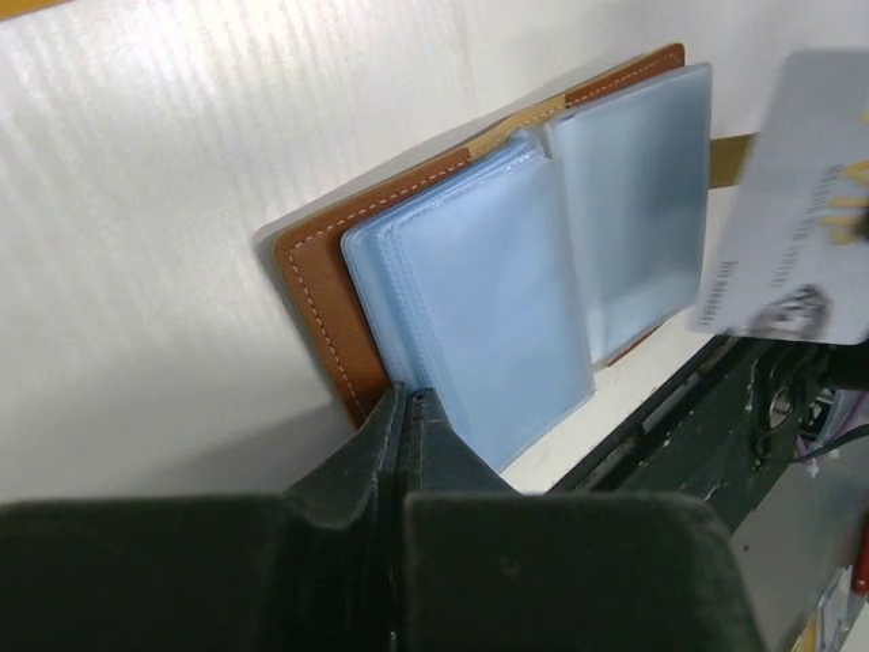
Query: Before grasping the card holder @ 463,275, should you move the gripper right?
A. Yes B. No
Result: A
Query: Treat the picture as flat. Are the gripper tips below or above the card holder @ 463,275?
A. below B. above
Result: A
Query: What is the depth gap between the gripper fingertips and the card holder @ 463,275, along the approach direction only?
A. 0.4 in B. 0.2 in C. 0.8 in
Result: C
